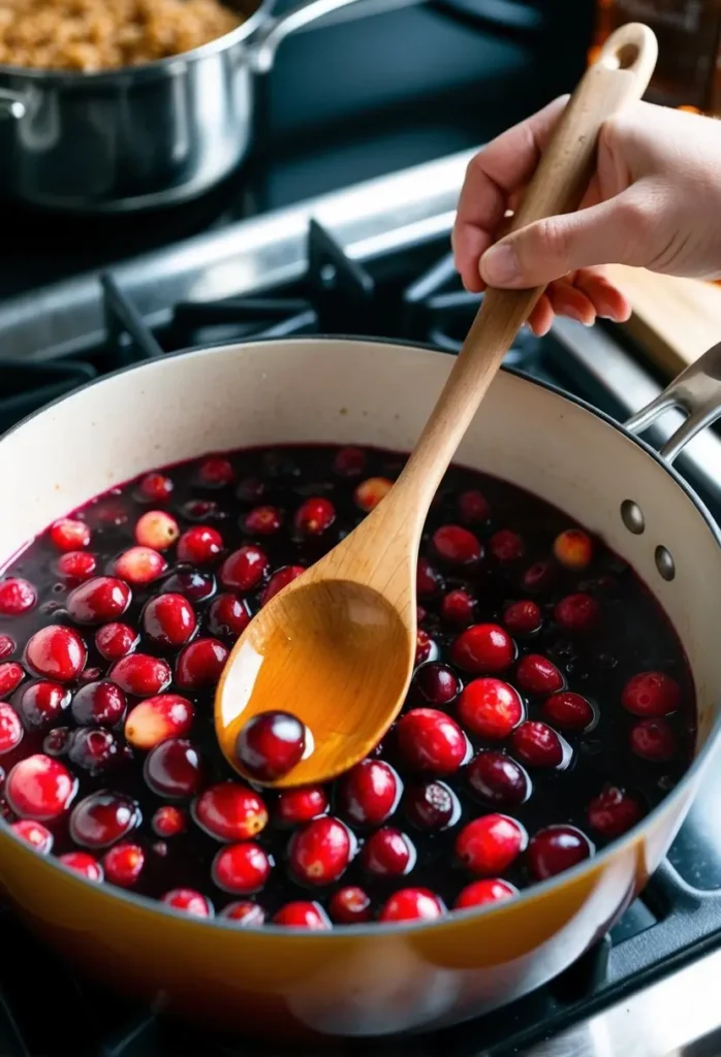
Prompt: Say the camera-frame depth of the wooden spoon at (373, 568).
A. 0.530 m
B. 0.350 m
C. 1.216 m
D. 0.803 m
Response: A

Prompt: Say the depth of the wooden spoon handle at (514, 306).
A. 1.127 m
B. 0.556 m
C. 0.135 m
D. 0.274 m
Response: B

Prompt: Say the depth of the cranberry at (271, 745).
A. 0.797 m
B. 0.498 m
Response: B

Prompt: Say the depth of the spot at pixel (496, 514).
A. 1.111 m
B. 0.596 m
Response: B

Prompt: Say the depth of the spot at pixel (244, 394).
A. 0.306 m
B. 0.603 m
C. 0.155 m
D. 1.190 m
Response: B

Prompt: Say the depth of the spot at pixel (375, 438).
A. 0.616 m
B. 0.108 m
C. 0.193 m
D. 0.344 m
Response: A

